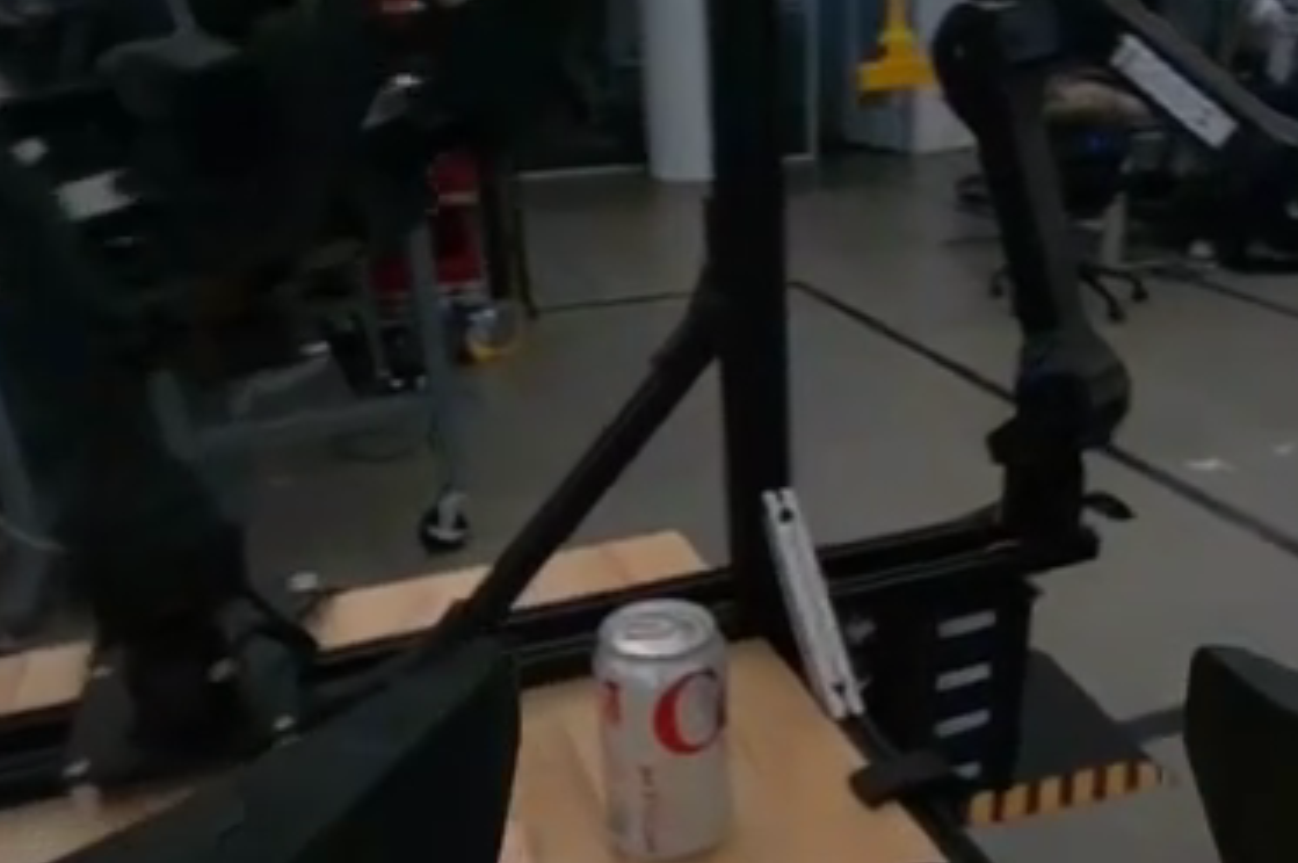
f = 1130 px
(1) Give me the depth of the silver cola can at (659, 645).
Solution: 21.2 inches.
(2) Width across the silver cola can at (659, 645), please.
Solution: 2.3 inches.
(3) Figure out the length of the silver cola can at (659, 645).
Solution: 5.1 inches.
